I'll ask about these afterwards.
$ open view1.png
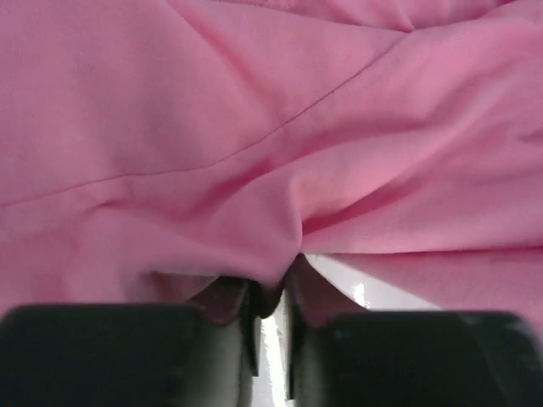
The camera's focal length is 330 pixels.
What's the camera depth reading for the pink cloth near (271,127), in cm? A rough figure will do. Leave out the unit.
13
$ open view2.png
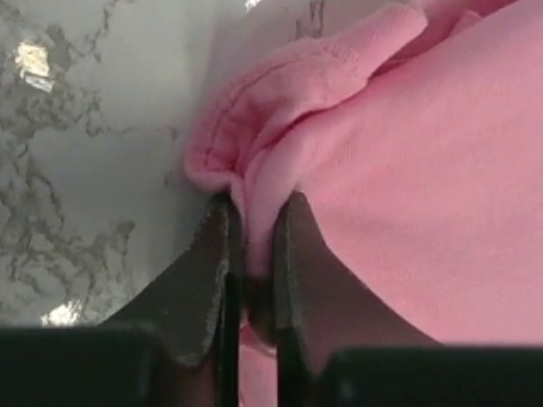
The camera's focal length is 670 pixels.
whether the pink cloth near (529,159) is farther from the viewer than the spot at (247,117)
yes
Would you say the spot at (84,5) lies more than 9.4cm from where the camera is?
yes
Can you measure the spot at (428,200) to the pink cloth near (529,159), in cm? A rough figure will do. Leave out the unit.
4
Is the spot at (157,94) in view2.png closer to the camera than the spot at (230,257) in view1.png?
no
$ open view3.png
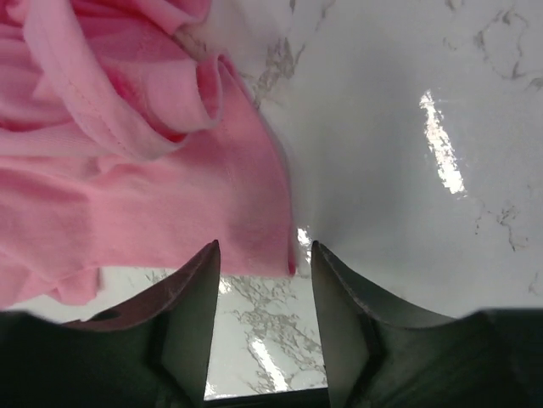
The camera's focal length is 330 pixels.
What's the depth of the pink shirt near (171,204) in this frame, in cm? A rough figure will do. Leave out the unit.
16
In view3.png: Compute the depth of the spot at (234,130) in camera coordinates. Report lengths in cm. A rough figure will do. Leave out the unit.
14
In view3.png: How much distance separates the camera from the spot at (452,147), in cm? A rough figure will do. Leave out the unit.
12
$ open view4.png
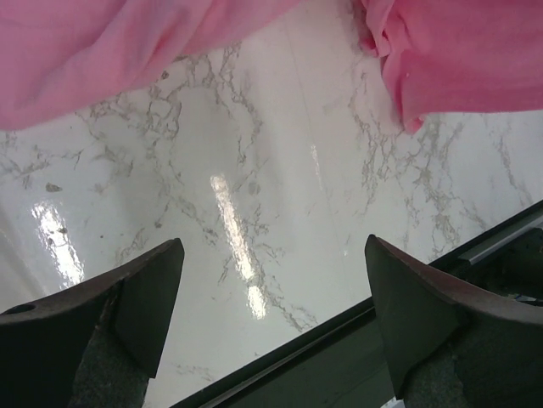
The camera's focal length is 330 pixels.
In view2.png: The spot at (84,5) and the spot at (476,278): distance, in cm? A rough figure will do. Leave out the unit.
13
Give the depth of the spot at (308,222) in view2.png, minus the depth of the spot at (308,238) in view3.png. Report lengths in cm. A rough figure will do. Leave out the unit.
-3
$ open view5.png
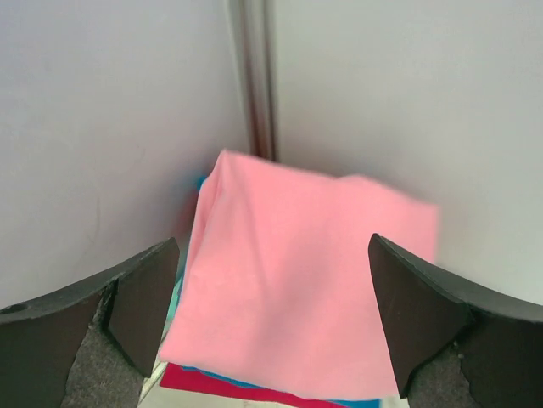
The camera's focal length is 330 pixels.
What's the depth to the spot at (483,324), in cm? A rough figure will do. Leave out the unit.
7
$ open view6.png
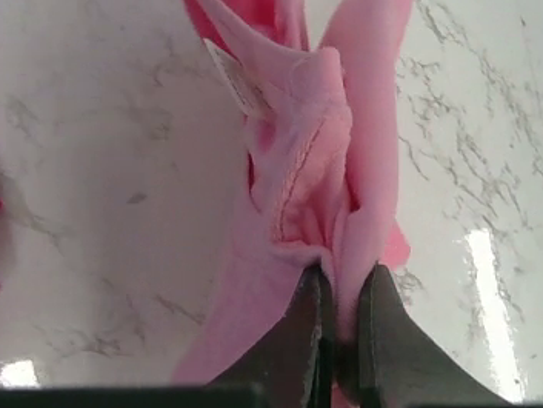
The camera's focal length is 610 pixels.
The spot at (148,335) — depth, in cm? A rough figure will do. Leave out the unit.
34
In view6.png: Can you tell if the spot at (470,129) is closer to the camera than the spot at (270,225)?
no
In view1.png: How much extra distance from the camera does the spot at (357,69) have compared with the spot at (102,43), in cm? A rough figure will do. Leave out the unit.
2
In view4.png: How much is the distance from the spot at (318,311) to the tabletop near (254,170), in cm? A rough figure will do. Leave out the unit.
17
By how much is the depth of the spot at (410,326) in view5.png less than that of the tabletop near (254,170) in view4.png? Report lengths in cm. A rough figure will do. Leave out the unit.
22
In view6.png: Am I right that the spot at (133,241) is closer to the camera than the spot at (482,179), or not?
yes
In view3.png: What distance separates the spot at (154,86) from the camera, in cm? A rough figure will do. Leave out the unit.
11
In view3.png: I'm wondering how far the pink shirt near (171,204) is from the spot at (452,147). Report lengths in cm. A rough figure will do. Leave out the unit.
12
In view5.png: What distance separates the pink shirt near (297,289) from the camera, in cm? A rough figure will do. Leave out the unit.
30
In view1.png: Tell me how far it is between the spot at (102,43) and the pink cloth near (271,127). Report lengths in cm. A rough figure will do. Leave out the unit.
6
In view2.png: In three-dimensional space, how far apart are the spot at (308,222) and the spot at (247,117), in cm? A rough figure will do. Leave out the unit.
3
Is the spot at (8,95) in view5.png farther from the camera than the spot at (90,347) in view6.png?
no
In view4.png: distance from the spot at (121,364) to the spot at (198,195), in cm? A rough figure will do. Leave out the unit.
22
